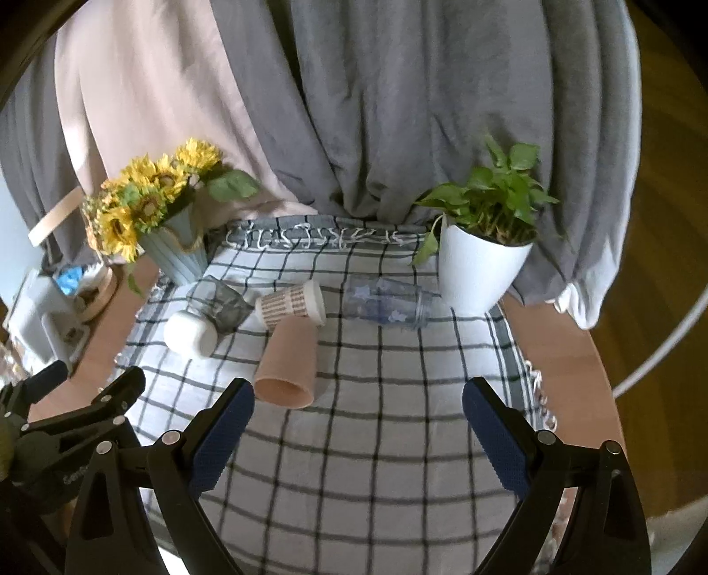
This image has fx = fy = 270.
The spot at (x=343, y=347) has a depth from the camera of thirty-nine centimetres.
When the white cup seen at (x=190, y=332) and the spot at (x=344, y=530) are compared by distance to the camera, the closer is the spot at (x=344, y=530).
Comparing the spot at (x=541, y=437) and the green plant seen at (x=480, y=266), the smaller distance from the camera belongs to the spot at (x=541, y=437).
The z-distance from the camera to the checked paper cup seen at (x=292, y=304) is thirty-seven centimetres.
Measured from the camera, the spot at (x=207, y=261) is fifty-two centimetres away.
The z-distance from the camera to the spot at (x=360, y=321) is forty-two centimetres.
